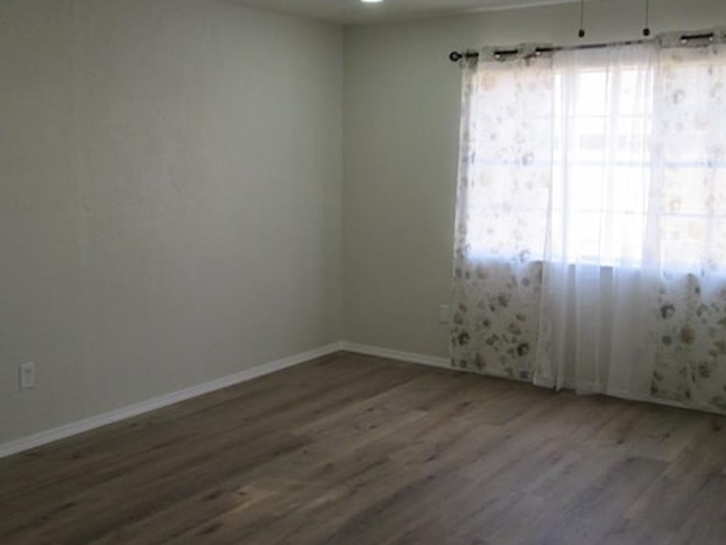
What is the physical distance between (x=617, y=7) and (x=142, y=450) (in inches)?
146

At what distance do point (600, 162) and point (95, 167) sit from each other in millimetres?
2973

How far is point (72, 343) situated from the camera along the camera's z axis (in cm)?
433

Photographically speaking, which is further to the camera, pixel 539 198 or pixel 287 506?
pixel 539 198

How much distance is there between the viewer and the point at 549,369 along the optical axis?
5347mm

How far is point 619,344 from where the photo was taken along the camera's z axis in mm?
5105

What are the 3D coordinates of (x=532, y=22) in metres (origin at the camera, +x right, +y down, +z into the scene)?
(1.08, -1.60, 5.27)

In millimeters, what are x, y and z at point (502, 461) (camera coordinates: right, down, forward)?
(686, 932, 4111)

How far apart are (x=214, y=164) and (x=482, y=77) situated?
1847 millimetres

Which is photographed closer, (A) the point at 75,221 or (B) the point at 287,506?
(B) the point at 287,506

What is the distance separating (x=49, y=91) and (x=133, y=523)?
7.13ft

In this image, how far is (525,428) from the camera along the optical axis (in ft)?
15.1

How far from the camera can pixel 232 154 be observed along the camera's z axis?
5.22 m

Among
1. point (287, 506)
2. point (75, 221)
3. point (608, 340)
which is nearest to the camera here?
point (287, 506)

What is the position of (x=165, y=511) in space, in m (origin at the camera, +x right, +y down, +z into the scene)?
(-0.83, 1.01, 3.47)

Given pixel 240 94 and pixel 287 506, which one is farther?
pixel 240 94

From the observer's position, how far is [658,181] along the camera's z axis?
191 inches

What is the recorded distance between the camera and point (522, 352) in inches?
216

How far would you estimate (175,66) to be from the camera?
4751 mm

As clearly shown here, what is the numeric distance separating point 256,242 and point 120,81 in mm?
1457

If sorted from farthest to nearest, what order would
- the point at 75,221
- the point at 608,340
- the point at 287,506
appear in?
1. the point at 608,340
2. the point at 75,221
3. the point at 287,506

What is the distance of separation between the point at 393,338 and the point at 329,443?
188 cm

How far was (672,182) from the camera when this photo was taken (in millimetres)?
4834
